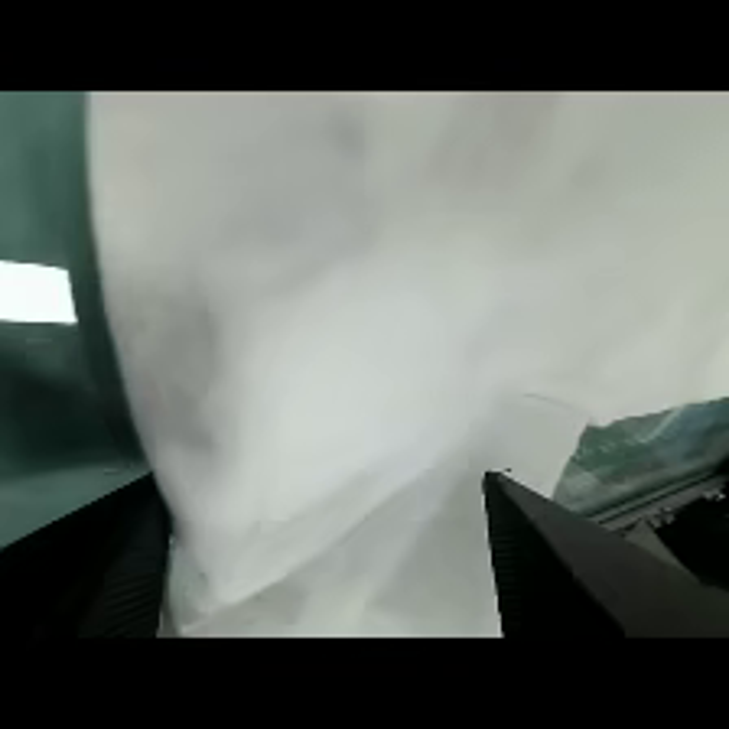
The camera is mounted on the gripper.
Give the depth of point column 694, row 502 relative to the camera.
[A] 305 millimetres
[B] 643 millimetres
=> B
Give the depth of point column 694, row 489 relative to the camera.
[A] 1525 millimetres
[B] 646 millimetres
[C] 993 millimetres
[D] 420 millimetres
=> B
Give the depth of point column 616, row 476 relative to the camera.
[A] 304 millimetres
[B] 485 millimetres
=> B
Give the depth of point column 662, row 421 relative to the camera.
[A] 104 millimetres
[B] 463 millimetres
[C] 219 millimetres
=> B
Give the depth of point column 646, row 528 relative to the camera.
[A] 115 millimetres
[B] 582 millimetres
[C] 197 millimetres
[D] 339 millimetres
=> B
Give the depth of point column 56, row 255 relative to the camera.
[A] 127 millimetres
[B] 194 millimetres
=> A
